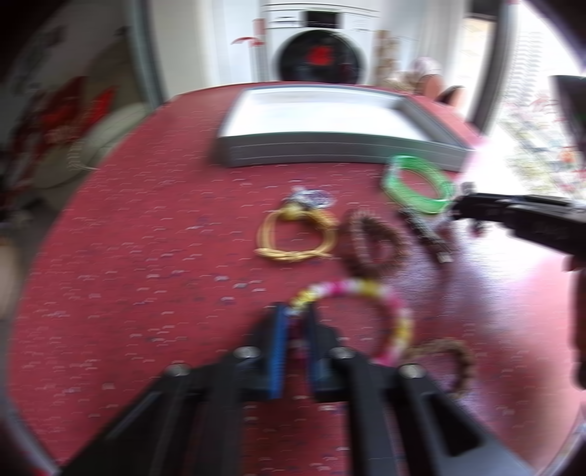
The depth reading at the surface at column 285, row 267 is 5.8 inches.
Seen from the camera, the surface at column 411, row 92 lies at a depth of 30.5 inches.
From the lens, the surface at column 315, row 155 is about 8.3 inches away.
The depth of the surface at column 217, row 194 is 7.6 inches.
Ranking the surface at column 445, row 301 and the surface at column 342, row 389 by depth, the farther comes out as the surface at column 445, row 301.
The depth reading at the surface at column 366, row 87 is 17.3 inches.
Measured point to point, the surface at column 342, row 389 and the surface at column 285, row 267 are 3.7 inches apart.
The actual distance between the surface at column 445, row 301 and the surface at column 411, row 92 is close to 43.7 inches.
